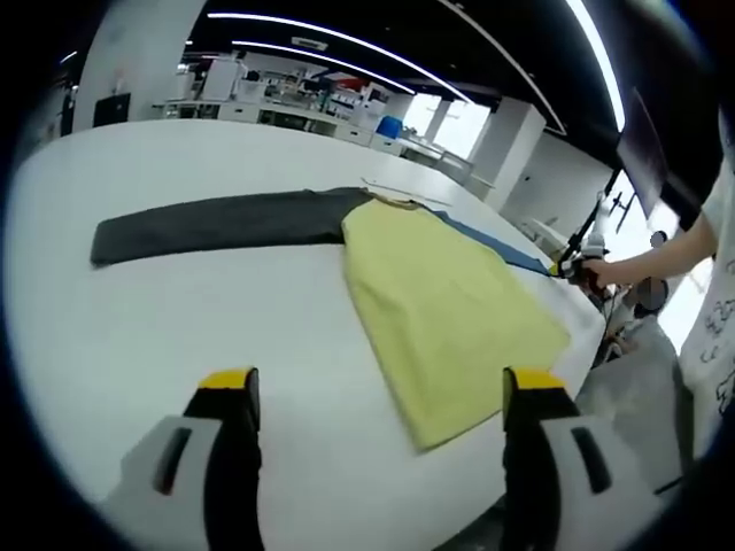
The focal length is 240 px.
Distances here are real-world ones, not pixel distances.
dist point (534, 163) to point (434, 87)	383 cm
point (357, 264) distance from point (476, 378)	17 cm
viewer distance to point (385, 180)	63 cm
